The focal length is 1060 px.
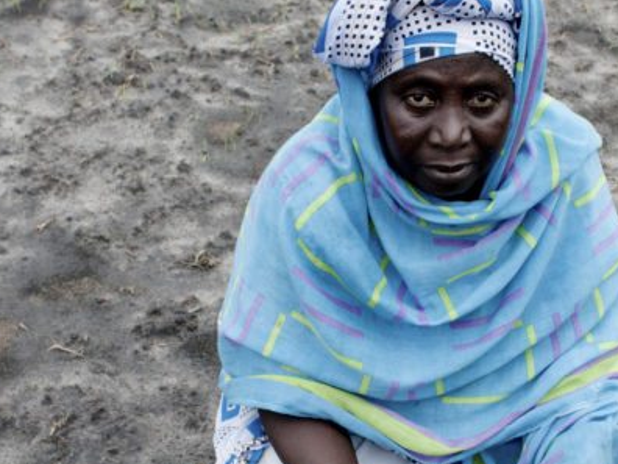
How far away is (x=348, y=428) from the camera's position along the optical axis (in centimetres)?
213

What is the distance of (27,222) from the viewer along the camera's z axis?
3809 mm

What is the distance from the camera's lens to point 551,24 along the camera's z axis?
4971 millimetres

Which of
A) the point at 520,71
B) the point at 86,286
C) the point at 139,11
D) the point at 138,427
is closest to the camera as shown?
the point at 520,71

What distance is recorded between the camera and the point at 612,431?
199 centimetres

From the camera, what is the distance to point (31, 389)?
314 cm

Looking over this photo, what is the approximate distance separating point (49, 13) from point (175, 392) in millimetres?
2587

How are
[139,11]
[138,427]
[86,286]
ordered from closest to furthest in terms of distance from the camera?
1. [138,427]
2. [86,286]
3. [139,11]

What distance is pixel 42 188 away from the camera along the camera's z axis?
3.98 meters

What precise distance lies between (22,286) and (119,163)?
739mm

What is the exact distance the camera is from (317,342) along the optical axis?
213 cm

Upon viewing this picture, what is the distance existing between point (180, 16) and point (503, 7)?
329 cm

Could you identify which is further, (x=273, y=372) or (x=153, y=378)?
(x=153, y=378)

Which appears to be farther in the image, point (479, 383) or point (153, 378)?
point (153, 378)

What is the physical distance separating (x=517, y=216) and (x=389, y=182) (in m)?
0.27

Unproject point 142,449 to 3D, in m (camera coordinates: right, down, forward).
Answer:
(-0.46, 0.60, 2.93)

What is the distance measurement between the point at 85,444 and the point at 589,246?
154 centimetres

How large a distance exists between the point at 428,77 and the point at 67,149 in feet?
8.30

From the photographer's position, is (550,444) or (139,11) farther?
(139,11)

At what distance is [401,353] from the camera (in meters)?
2.12

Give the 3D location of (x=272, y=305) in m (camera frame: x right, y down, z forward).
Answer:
(-0.07, 0.15, 2.13)

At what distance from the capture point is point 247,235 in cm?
221

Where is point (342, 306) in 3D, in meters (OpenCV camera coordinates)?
(0.07, 0.15, 2.11)
